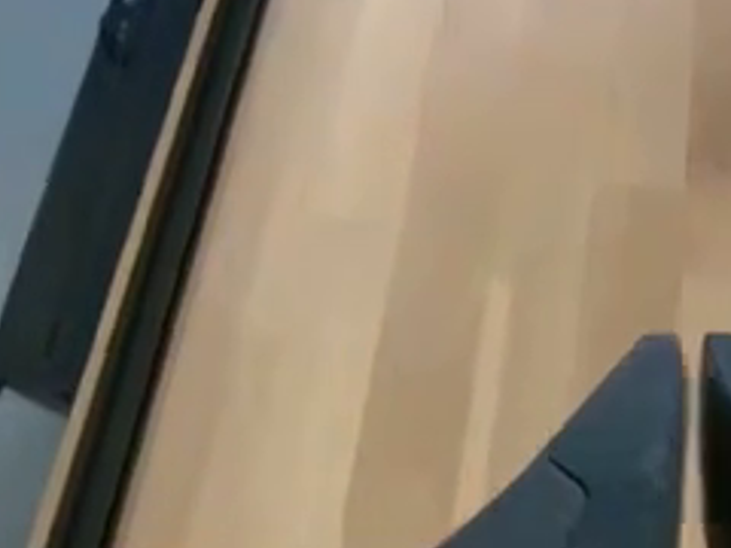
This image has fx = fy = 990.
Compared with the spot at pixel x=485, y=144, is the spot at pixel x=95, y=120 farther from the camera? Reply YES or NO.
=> YES
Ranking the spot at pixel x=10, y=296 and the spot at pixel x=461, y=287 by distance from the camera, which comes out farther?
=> spot at pixel x=10, y=296
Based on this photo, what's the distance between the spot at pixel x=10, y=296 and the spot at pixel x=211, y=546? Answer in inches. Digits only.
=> 21.3
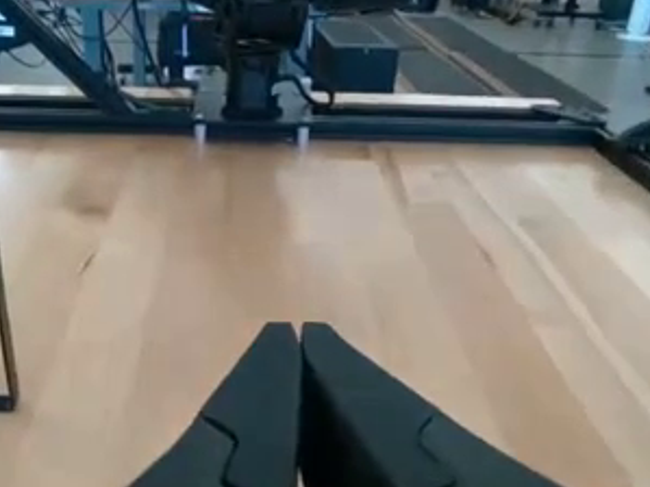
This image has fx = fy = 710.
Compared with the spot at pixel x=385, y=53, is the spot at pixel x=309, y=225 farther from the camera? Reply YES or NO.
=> NO
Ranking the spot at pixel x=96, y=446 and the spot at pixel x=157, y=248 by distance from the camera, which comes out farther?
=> spot at pixel x=157, y=248
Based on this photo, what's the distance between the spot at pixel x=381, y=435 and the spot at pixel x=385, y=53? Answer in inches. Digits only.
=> 98.3
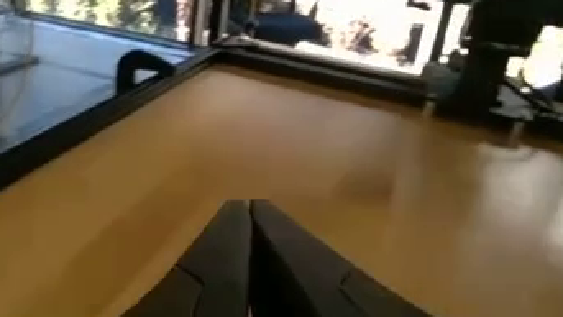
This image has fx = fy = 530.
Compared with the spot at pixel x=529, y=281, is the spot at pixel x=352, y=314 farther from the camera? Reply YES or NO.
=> NO
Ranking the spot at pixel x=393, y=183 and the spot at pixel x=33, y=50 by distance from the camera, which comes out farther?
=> spot at pixel x=33, y=50
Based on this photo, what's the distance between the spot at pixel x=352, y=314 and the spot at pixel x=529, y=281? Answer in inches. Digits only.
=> 16.0
